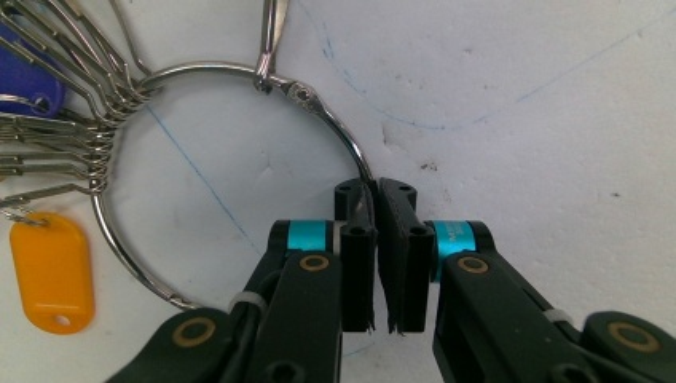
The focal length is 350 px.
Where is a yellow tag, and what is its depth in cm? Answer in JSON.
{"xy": [50, 249], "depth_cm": 11.3}
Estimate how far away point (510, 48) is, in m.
0.093
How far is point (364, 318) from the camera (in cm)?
7.3
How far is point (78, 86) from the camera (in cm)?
9.9
